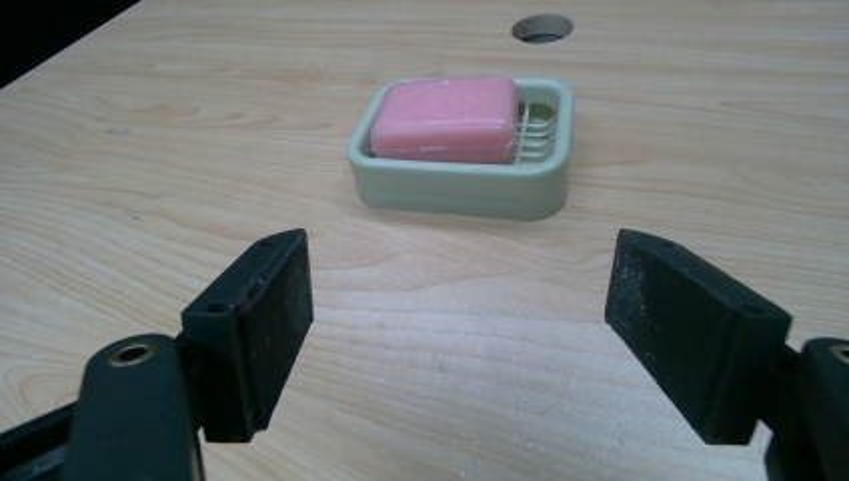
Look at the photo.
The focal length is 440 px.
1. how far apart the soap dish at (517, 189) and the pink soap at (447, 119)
5.2 centimeters.
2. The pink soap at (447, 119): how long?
7.6 centimeters.
